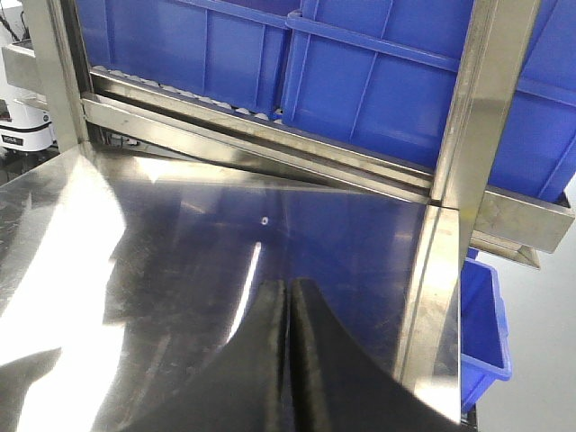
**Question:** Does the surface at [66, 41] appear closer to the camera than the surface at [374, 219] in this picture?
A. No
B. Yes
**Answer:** A

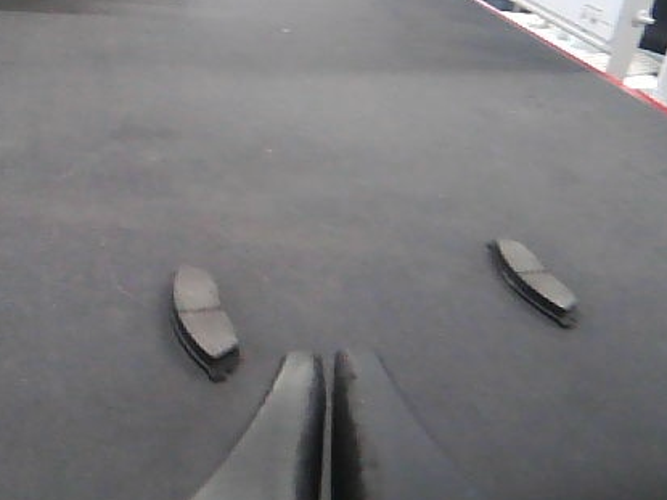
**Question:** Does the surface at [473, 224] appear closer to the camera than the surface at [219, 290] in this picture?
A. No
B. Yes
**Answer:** A

